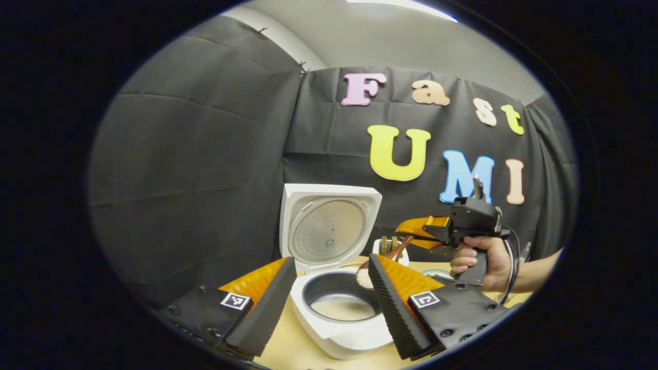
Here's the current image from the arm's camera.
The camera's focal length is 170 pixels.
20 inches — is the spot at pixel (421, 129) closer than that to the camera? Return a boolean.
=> false
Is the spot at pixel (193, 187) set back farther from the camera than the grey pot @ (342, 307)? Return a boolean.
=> true
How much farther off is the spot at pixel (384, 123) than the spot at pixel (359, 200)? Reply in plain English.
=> The spot at pixel (384, 123) is 18.7 inches farther back.
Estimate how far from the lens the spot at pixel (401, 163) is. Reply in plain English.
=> Estimated at 33.1 inches.
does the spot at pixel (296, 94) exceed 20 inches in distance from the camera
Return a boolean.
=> true
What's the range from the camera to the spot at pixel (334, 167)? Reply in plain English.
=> It's roughly 37.0 inches from the lens.
